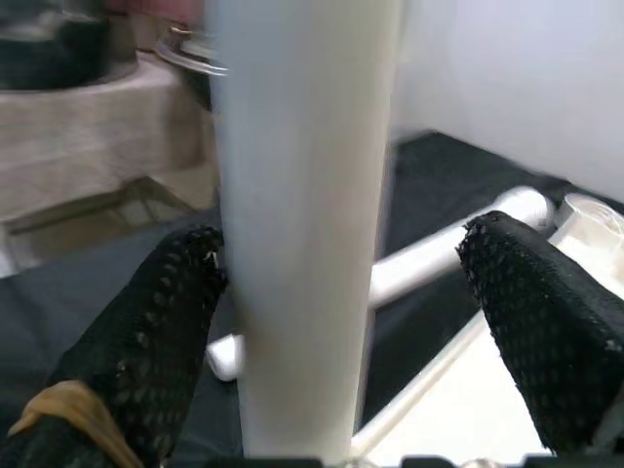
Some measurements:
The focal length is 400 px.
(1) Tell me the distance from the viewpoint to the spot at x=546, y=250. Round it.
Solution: 3 inches
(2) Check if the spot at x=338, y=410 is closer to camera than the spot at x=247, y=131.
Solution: no
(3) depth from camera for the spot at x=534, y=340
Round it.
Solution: 3 inches
